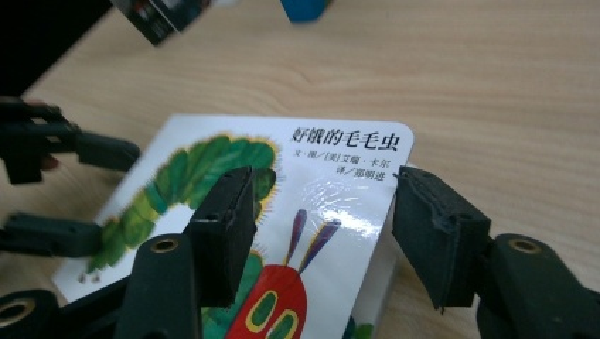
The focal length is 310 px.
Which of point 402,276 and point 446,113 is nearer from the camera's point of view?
point 402,276

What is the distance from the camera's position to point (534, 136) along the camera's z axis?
0.133 metres

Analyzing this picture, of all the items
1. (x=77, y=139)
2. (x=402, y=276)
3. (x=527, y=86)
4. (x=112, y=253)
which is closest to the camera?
(x=402, y=276)

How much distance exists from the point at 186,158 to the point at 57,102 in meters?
0.300

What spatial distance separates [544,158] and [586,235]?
0.033m

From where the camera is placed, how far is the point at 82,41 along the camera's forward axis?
46.1cm

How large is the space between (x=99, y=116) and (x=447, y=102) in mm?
317

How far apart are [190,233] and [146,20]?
0.340m

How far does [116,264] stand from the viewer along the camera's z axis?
0.553ft

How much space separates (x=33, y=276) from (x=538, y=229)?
0.305 m

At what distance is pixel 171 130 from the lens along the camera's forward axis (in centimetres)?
21.7

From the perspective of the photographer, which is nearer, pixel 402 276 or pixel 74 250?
pixel 402 276

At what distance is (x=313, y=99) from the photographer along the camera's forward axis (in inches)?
7.83

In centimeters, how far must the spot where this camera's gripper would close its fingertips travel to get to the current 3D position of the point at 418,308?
6.0

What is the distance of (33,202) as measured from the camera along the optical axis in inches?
10.98

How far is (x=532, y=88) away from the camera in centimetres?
14.5

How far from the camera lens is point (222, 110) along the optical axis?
0.760ft

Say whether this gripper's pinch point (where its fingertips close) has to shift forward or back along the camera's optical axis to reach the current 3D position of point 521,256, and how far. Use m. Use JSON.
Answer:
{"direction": "back", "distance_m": 0.051}

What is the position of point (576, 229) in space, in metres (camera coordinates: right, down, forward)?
(0.101, 0.022, 0.111)

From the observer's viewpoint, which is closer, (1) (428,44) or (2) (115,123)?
(1) (428,44)

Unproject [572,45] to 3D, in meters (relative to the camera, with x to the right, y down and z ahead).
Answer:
(0.132, -0.060, 0.148)

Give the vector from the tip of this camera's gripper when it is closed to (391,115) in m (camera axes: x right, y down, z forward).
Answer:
(0.042, -0.036, 0.057)

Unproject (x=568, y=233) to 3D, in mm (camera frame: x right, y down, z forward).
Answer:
(98, 24, 111)

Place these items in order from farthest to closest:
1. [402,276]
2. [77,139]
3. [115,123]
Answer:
[115,123], [77,139], [402,276]

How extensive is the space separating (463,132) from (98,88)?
1.228 feet

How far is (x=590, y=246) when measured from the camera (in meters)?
0.107

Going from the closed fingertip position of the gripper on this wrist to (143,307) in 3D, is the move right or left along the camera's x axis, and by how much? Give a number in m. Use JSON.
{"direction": "left", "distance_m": 0.033}
